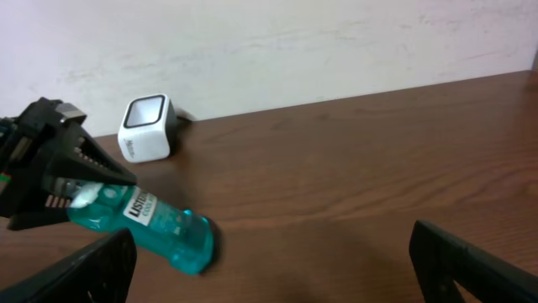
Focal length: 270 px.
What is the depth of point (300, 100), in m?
0.59
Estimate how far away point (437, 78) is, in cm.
56.5
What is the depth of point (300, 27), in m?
0.51
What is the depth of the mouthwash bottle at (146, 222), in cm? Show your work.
Physical size ≈ 13.2 cm
Edge pixels: (77, 191), (212, 252)
Size in pixels = √((212 - 77)² + (252 - 191)²) = 148 px
Depth = focal length · physical size / size in pixels = 270 · 13.2 / 148 = 24.1 cm
